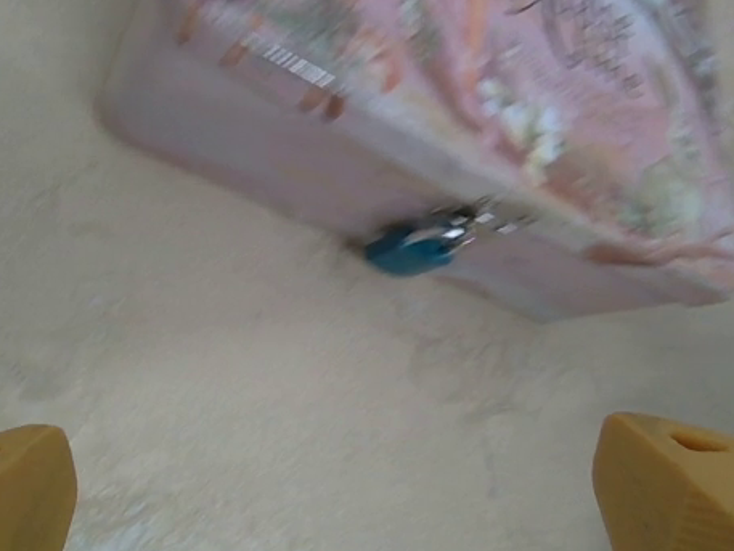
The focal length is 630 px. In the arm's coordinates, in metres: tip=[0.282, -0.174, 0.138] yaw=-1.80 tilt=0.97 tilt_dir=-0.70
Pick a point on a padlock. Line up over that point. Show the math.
Padlock: pixel (413, 251)
Where the gripper would land: (105, 449)
Error right in the picture ≈ 0.091 m
Error up in the picture ≈ 0.068 m
Picture right, in the arm's axes = (cos(yaw), sin(yaw)) = (cos(-1.80), sin(-1.80)) = (-0.227, -0.974)
Picture up, in the arm's axes = (-sin(yaw), cos(yaw)) = (0.974, -0.227)
Move = error right × picture right + error up × picture up = 0.091 × (-0.227, -0.974) + 0.068 × (0.974, -0.227) = (0.046, -0.104) m
Goal = tip + move = (0.282, -0.174) + (0.046, -0.104) = (0.328, -0.278) m
Distance to move = √(0.046² + (-0.104)²) = 0.114 m
Already lined up (within 0.02 m)? 0.114 ≥ 0.02, so no
